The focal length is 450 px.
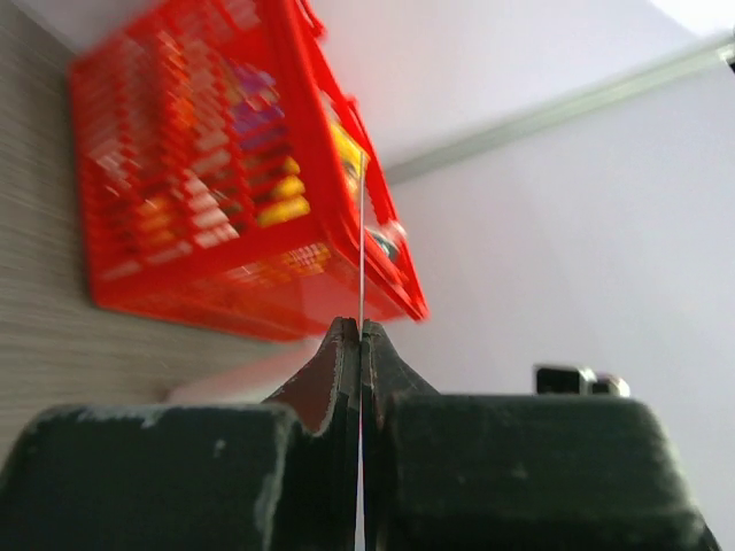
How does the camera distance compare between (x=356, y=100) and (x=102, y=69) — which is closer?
(x=102, y=69)

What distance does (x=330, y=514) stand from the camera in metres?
0.062

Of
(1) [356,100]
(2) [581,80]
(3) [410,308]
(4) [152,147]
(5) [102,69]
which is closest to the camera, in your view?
(4) [152,147]

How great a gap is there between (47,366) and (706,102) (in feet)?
3.380

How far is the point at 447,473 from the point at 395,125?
804 millimetres

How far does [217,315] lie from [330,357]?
0.385 metres

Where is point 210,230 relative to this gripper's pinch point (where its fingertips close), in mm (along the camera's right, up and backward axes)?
(-116, 54, -190)

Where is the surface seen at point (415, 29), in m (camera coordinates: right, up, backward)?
(0.062, 0.333, -0.599)

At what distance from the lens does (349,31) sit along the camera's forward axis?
57.5 centimetres

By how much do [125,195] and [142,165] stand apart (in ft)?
0.095

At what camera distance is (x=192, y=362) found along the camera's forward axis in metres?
0.480

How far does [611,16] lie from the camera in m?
0.667

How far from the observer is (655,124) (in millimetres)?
812

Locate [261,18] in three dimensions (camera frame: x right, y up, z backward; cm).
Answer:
(-8.2, 19.8, -34.1)

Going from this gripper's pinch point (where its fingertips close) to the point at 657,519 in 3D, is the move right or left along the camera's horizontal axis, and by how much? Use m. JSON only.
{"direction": "right", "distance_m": 0.022}

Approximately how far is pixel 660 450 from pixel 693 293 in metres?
0.872

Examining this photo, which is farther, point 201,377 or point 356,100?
point 356,100

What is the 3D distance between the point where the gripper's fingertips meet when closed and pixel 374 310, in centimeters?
42.6

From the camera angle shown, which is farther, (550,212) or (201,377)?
(550,212)

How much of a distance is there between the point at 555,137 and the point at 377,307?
0.554m

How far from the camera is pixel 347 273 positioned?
405 millimetres

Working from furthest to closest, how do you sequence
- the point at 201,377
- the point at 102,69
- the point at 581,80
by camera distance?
the point at 581,80 → the point at 201,377 → the point at 102,69

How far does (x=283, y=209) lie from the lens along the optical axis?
0.322 m

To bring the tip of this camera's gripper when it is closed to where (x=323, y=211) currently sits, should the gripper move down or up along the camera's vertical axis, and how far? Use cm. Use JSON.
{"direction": "up", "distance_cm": 6.1}

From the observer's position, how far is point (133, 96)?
0.394 metres

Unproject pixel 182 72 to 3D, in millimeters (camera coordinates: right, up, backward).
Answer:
(-163, 179, -390)

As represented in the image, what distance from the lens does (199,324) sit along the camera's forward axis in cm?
48.8
